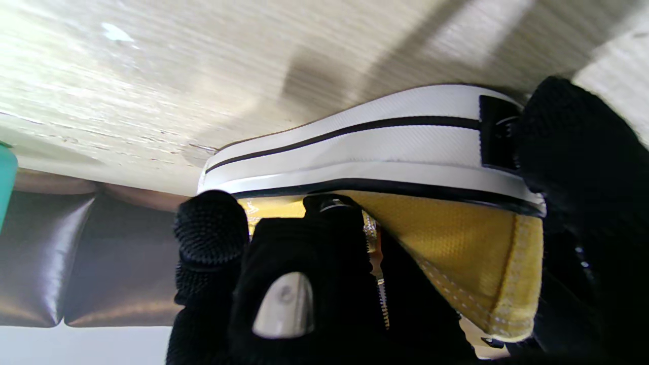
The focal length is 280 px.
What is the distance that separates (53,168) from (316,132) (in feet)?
1.222

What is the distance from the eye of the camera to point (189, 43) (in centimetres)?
7.6

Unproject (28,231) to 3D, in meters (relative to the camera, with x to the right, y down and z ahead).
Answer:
(-0.470, 0.080, 0.421)

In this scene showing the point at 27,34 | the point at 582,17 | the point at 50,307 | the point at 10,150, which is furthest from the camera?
the point at 50,307

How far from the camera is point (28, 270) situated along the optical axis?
1.358 ft

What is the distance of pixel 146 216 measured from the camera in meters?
0.490

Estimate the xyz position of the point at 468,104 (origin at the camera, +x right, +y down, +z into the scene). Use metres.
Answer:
(0.036, -0.020, 0.073)

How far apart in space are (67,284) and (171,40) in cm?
55.5

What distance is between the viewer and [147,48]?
0.080 m

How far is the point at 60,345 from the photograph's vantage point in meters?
0.417

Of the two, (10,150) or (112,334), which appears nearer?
(10,150)

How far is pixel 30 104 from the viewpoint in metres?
0.132

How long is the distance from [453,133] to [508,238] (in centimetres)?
3.1

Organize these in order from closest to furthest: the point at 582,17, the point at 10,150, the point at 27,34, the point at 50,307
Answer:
the point at 582,17, the point at 27,34, the point at 10,150, the point at 50,307

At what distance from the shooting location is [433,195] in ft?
0.249

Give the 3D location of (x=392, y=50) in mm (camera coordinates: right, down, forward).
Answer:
(15, -33, 70)

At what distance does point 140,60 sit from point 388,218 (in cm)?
9.2

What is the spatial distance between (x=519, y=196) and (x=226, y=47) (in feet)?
0.287

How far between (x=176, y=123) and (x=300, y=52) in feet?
0.298

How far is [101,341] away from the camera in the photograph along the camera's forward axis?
0.440 meters

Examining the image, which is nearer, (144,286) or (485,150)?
(485,150)

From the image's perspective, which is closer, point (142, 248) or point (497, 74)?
point (497, 74)

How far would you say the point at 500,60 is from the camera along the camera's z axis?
0.069m
